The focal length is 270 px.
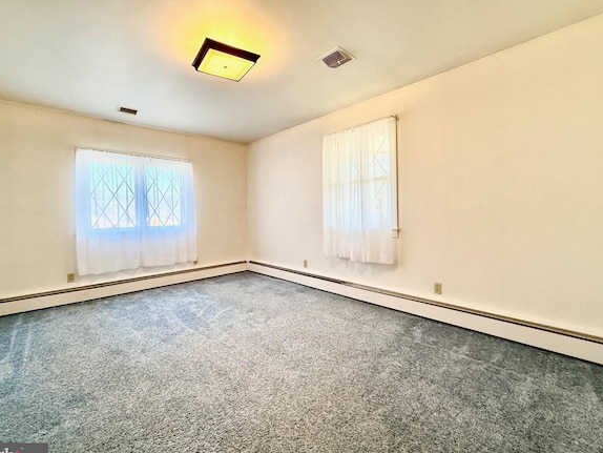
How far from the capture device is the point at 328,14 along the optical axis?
74.1 inches

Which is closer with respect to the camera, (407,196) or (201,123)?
(407,196)

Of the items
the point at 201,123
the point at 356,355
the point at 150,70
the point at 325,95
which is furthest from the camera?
the point at 201,123

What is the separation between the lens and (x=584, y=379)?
6.02 ft

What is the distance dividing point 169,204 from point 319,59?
3318 mm

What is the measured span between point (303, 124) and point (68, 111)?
324cm

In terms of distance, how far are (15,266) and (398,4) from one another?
4.86m

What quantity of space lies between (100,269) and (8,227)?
1074 millimetres

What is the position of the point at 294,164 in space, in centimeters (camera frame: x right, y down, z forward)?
(-11, -105, 449)

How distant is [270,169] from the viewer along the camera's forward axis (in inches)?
195

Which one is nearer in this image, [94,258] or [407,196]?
[407,196]

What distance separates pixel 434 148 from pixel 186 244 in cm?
402

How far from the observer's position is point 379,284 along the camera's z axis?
133 inches

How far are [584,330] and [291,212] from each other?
3.59 m

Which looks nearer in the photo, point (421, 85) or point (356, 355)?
point (356, 355)

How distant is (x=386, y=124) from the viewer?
124 inches

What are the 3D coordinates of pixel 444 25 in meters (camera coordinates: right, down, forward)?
(1.11, -1.55, 2.02)

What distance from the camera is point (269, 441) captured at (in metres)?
1.37

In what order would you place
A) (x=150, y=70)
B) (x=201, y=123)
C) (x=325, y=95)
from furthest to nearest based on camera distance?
(x=201, y=123) → (x=325, y=95) → (x=150, y=70)

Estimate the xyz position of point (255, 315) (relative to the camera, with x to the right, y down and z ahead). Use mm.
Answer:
(-510, 993, 3053)

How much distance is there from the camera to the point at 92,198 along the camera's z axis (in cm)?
374

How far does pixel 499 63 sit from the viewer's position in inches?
94.5

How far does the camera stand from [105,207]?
12.6 feet
